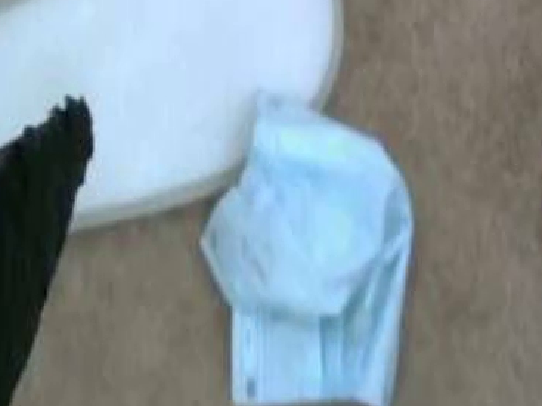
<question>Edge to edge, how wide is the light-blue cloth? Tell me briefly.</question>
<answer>Around 10 cm, I'd say.</answer>
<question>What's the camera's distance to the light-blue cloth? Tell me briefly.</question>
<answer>About 34 cm from the camera.</answer>
